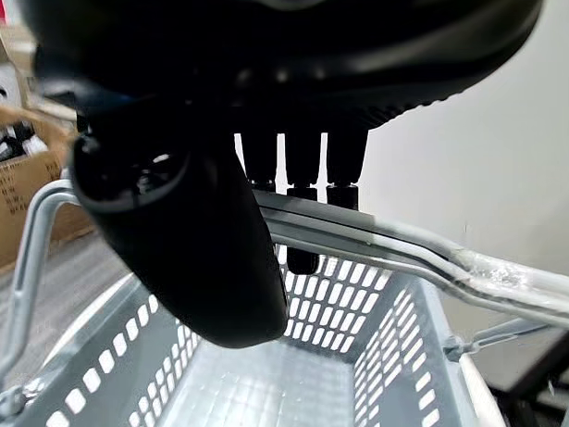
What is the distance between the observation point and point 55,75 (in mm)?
48

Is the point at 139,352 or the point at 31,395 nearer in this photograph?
the point at 31,395

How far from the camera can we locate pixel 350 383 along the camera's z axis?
34.2 centimetres

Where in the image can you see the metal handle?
[402,251]

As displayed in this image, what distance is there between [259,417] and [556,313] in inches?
12.26

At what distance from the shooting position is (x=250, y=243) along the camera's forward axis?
6.5 centimetres

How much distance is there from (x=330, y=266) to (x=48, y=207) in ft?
0.982

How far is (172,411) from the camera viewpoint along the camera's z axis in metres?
0.283

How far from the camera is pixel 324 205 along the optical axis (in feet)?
0.324

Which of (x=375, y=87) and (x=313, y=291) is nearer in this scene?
(x=375, y=87)

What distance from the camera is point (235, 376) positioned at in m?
0.337

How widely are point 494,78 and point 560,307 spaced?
61.3cm

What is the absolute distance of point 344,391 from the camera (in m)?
0.340

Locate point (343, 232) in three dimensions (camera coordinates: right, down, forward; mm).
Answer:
(20, 6, 96)

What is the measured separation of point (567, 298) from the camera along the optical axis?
11.1cm

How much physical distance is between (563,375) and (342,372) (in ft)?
2.692

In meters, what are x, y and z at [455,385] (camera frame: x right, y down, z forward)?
(0.111, 0.112, 0.180)

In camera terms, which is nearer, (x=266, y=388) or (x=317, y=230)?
(x=317, y=230)
